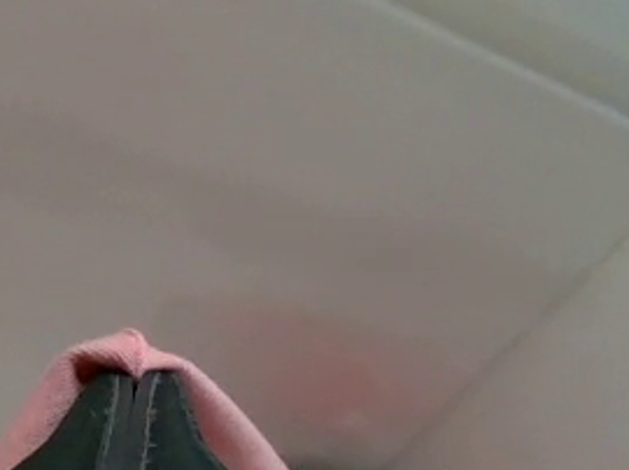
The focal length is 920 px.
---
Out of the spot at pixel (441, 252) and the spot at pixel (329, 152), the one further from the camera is the spot at pixel (441, 252).
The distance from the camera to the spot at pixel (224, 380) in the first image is 90.7 cm.
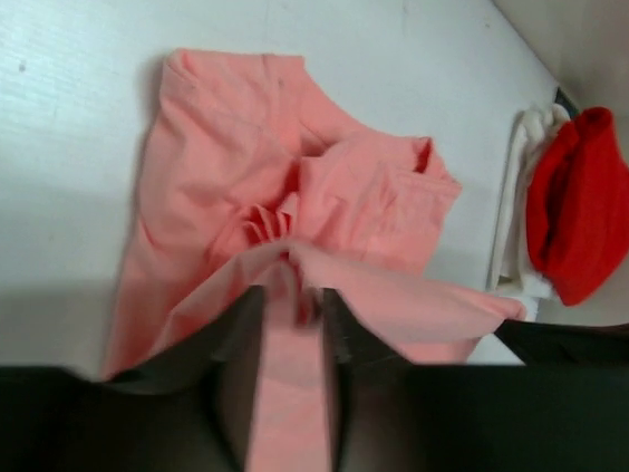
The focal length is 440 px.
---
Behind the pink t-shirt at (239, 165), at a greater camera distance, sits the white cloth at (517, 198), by 27.9 cm.
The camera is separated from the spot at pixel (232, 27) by 23.2 cm.
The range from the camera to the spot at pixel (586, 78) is 54.1 cm.
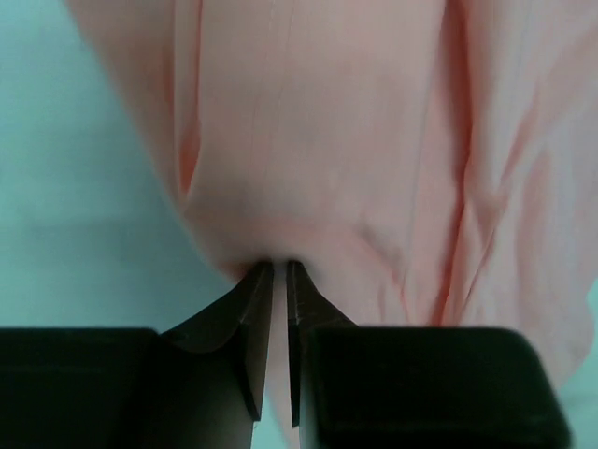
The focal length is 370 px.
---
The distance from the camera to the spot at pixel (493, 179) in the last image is 16.1 cm.
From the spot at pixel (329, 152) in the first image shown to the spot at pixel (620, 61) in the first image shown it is 29.3 cm.
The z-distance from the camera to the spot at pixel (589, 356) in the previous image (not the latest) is 27.8 cm.
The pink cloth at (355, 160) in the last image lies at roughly 14.0 cm from the camera.
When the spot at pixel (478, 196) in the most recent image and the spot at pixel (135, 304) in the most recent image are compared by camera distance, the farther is the spot at pixel (478, 196) in the most recent image.
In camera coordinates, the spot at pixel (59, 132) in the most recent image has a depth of 10.3 cm.
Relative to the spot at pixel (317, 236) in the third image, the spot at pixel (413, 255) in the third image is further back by 2.3 cm.
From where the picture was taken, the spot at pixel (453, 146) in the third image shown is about 15.5 cm away.
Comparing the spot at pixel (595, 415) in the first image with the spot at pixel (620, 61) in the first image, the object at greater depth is the spot at pixel (595, 415) in the first image.
